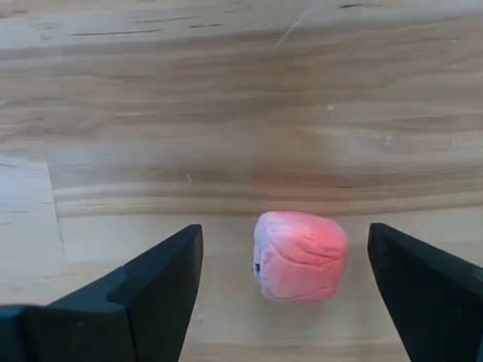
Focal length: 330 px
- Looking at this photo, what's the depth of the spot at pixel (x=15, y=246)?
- Roughly 5.0 inches from the viewpoint.
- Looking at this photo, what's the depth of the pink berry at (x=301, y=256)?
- Roughly 3.8 inches from the viewpoint.
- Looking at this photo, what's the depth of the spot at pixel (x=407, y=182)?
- Roughly 4.2 inches from the viewpoint.
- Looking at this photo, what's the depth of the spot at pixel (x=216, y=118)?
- Roughly 4.4 inches from the viewpoint.
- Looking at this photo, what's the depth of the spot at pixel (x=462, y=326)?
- Roughly 2.4 inches from the viewpoint.
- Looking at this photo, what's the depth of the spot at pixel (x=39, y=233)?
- Roughly 4.9 inches from the viewpoint.
